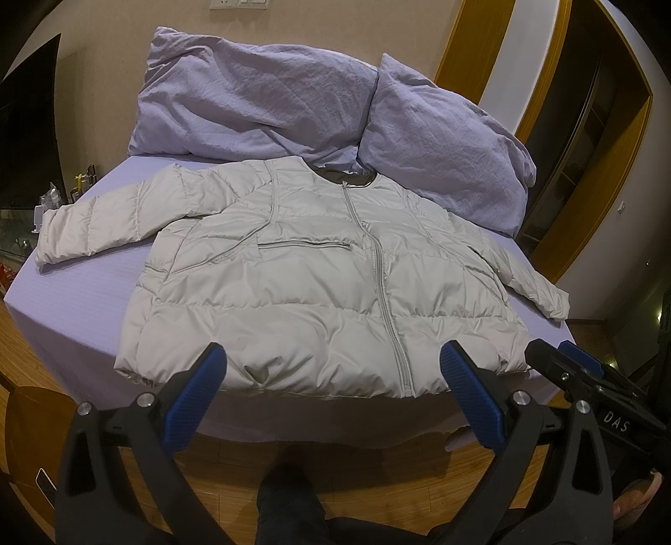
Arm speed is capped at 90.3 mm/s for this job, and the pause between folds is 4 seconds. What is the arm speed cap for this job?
90.3 mm/s

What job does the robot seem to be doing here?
Probably folding a jacket

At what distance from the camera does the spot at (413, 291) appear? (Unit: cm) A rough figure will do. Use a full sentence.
The camera depth at the spot at (413, 291) is 31 cm.

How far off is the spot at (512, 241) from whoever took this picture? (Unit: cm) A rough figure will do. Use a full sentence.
The spot at (512, 241) is at a depth of 68 cm.

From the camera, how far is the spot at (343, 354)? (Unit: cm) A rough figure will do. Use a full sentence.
Along the camera's viewing axis, the spot at (343, 354) is 22 cm out.

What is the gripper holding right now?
Nothing, it's empty

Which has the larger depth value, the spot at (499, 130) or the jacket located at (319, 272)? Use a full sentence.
When the spot at (499, 130) and the jacket located at (319, 272) are compared by camera distance, the farther is the spot at (499, 130).

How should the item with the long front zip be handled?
Grip the fabric gently and keep the zip from snagging.

